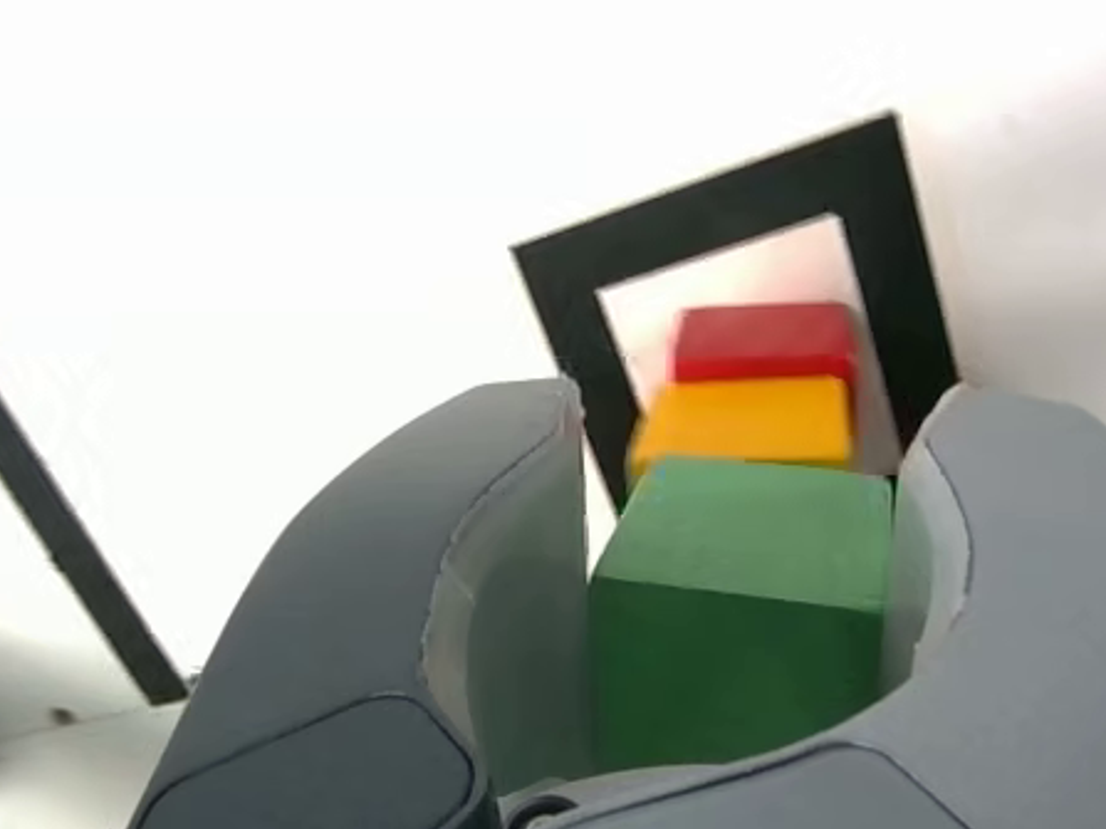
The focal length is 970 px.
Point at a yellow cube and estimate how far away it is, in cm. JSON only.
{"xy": [711, 419], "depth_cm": 19.6}
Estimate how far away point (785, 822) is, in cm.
5.9
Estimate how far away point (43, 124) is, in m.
0.255
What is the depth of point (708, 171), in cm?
23.0
